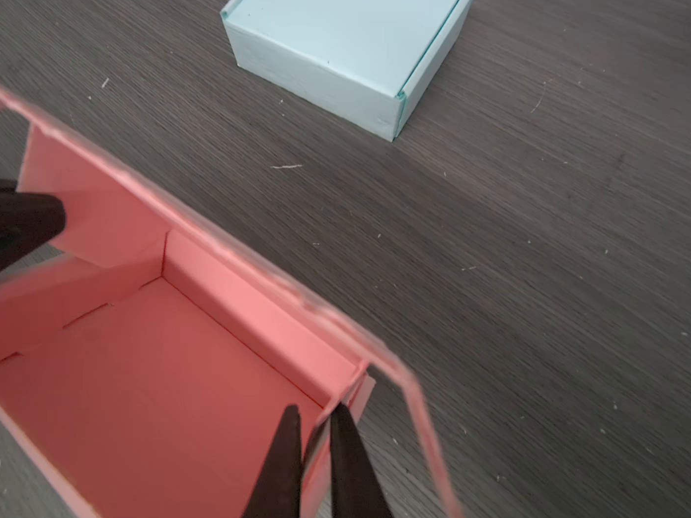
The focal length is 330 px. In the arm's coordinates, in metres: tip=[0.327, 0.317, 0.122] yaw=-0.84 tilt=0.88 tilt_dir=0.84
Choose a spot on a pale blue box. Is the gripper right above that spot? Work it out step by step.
Pale blue box: pixel (339, 23)
Spot straight below the gripper: (337, 401)
Error right in the image: about 0.012 m
Error up in the image: about 0.224 m
Image right, in the arm's axes = (cos(yaw), sin(yaw)) = (cos(-0.84), sin(-0.84)) = (0.667, -0.745)
Image up, in the arm's axes = (-sin(yaw), cos(yaw)) = (0.745, 0.667)
Move = error right * image right + error up * image up = 0.012 * (0.667, -0.745) + 0.224 * (0.745, 0.667) = (0.175, 0.140) m
Goal = tip + move = (0.327, 0.317) + (0.175, 0.140) = (0.502, 0.457) m
Distance to move = sqrt(0.175^2 + 0.140^2) = 0.224 m
Lined up (within 0.02 m)? 0.224 >= 0.02, so no
